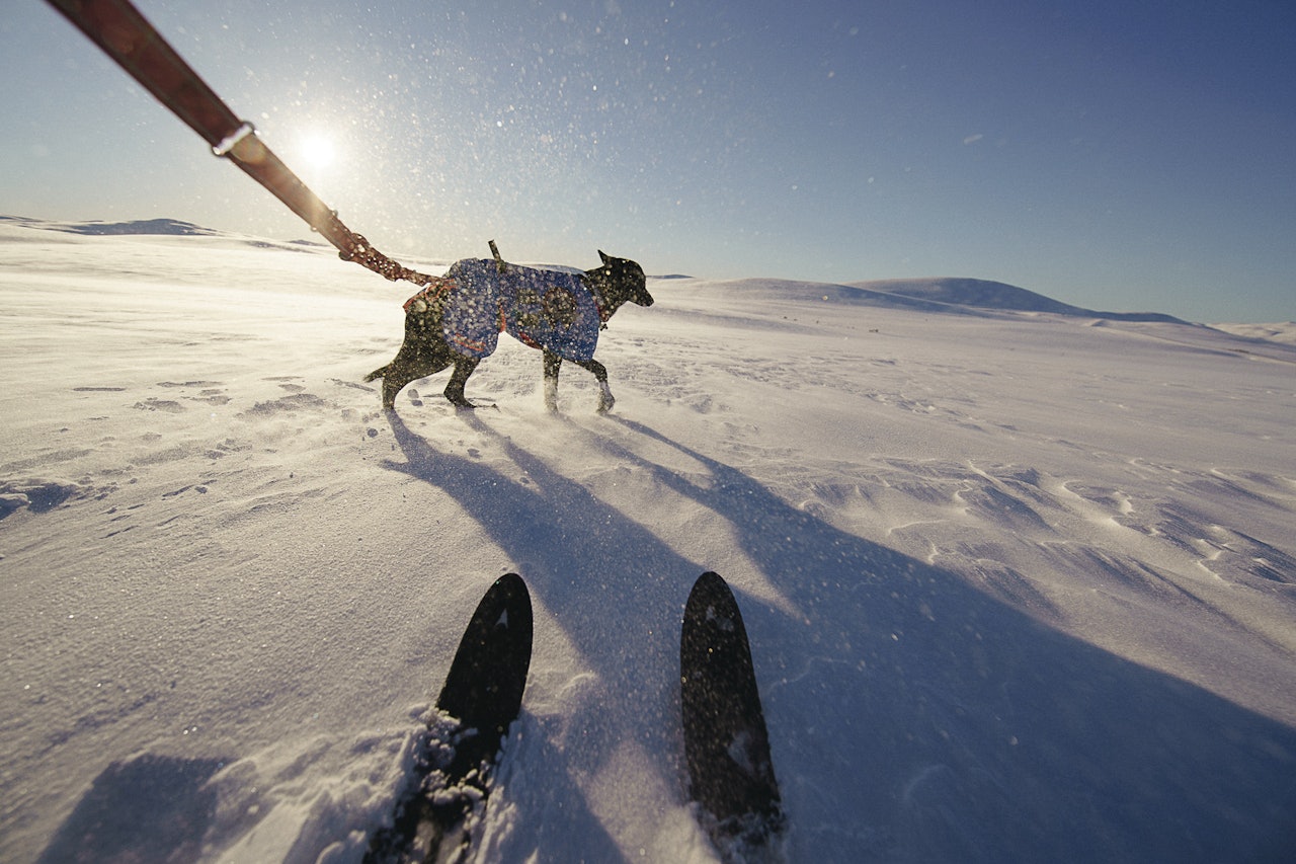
Find the depth of the ski at (726, 725). Use m. Format: JSON -> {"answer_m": 0.696}
Hey, how wide's the ski at (726, 725) in m? Format: JSON -> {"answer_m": 0.100}
How far is the dog at (512, 312) from me, looking through this camera in m? Format: JSON -> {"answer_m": 1.501}
